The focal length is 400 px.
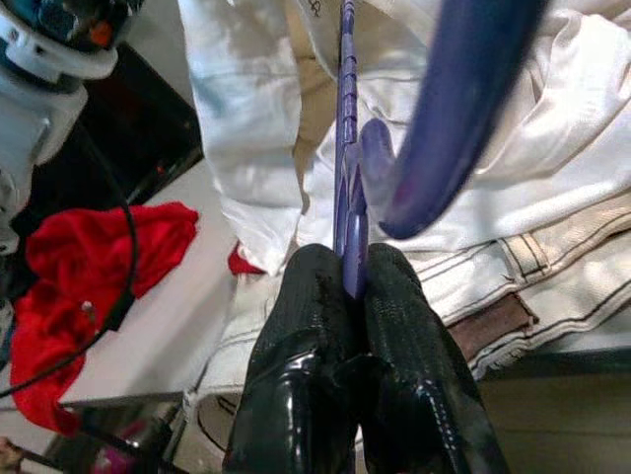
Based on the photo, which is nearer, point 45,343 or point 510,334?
point 510,334

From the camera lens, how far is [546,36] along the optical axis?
0.566ft

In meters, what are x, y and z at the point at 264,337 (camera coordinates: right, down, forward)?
(-0.008, 0.016, 0.066)

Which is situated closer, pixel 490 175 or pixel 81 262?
pixel 490 175

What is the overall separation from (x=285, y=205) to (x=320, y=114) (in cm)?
6.5

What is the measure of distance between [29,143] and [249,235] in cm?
14.2

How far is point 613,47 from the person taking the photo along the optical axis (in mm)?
155

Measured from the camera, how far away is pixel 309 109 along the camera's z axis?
0.260 m

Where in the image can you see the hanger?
[345,148]

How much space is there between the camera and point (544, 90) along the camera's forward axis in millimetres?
167

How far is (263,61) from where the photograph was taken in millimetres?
238

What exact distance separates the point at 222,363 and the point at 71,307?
529 mm

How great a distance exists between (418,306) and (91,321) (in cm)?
68.6

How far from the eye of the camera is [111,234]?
2.020ft

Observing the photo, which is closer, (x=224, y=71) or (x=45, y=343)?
(x=224, y=71)

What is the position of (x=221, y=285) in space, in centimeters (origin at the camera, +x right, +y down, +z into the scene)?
(-10.5, 5.5, 44.9)

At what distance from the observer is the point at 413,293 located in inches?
2.84

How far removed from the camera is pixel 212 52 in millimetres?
228
